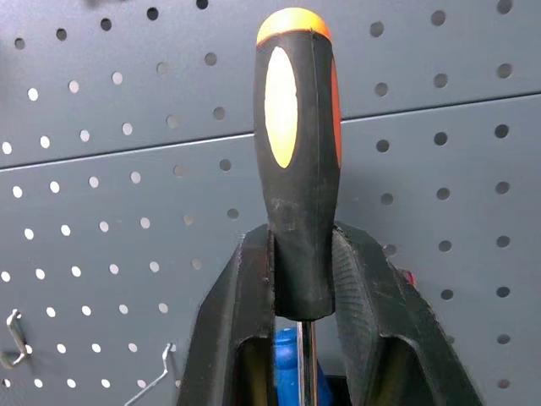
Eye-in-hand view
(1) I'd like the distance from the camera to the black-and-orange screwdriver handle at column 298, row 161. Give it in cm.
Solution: 8.1 cm
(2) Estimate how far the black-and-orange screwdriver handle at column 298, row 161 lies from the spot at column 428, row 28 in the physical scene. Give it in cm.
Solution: 11.4 cm
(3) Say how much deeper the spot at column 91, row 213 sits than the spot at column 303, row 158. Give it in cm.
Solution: 10.9 cm
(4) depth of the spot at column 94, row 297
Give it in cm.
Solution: 20.3 cm
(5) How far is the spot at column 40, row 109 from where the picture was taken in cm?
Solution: 18.4 cm
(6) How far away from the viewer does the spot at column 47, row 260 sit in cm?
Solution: 20.2 cm
